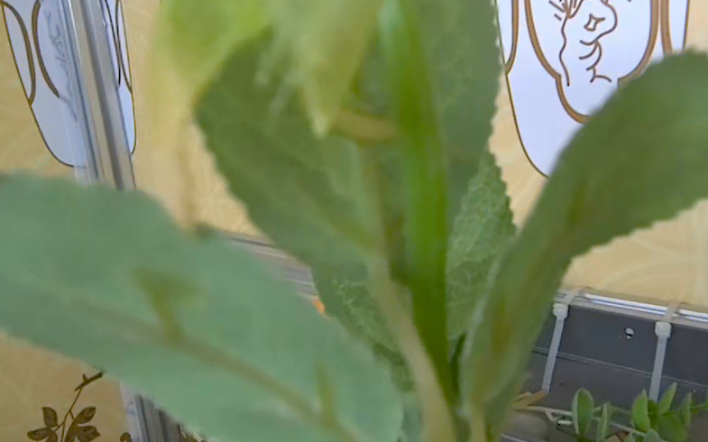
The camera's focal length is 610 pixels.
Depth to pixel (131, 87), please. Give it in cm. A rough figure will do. Depth: 66 cm.
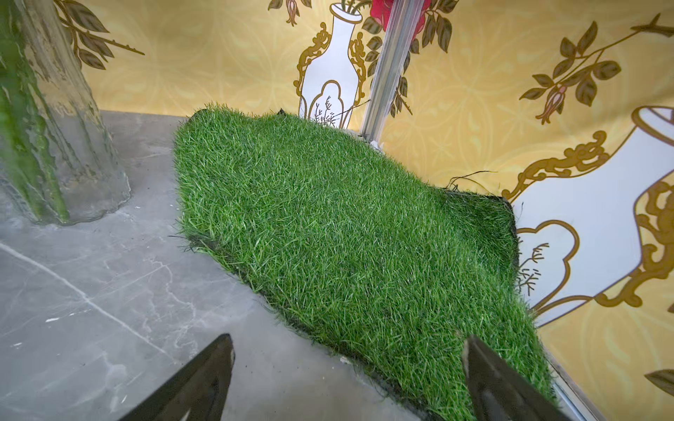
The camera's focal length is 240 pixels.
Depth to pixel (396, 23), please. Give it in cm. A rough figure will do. Depth: 46 cm.
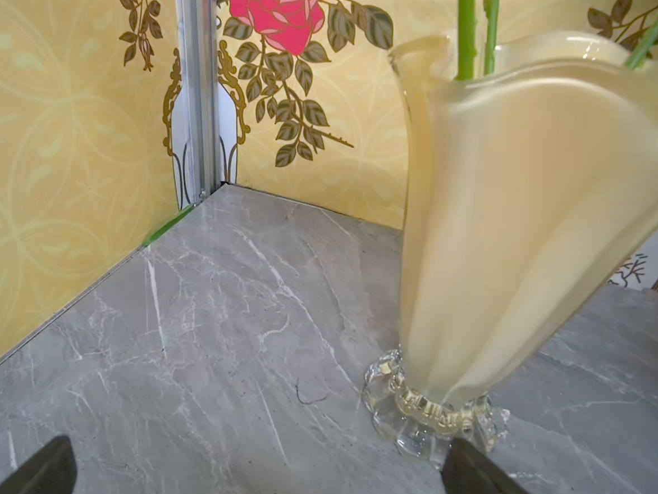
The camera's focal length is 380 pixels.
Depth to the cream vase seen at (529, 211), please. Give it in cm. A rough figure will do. Depth: 17 cm.
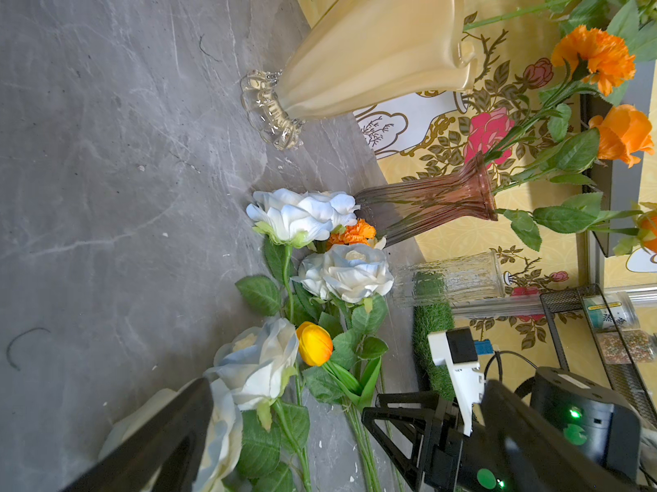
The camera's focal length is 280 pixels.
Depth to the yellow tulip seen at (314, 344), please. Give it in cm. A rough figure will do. Depth: 27 cm.
